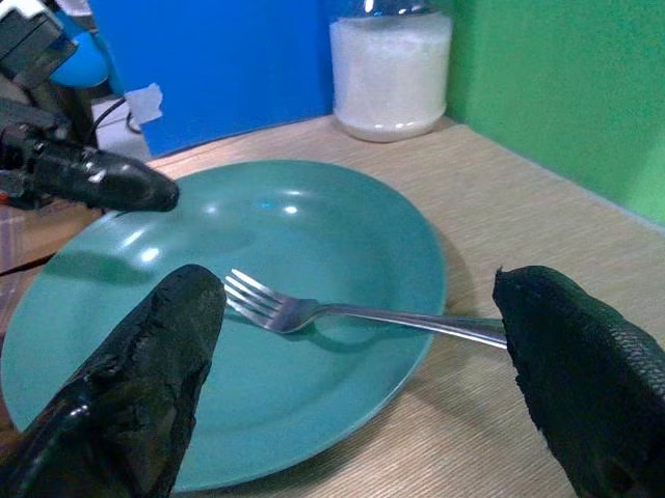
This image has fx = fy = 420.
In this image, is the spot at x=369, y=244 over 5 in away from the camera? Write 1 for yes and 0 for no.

1

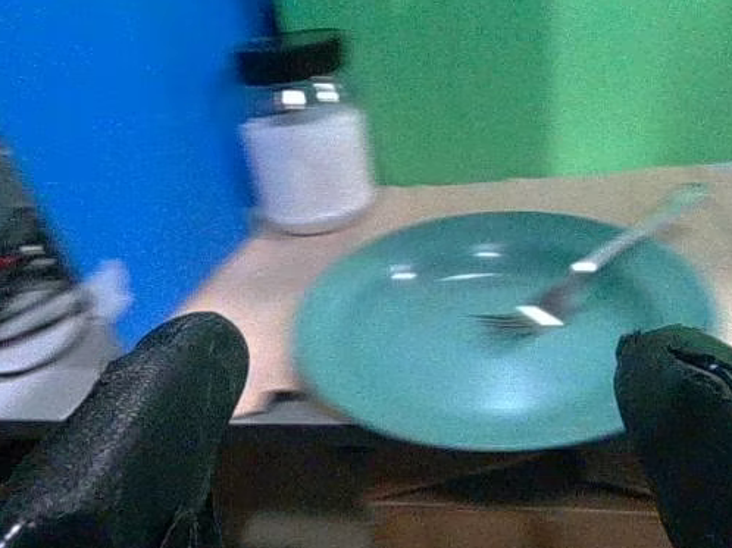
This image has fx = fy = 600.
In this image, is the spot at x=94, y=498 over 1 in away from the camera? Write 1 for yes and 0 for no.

1

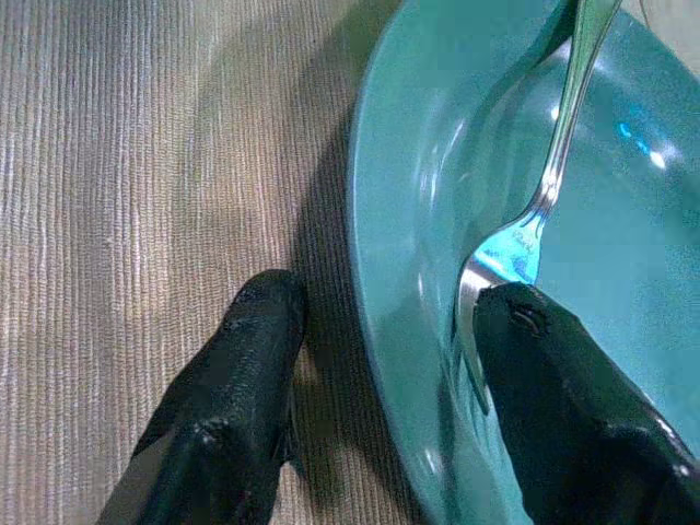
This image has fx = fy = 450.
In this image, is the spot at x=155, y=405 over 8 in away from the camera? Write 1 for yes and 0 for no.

0

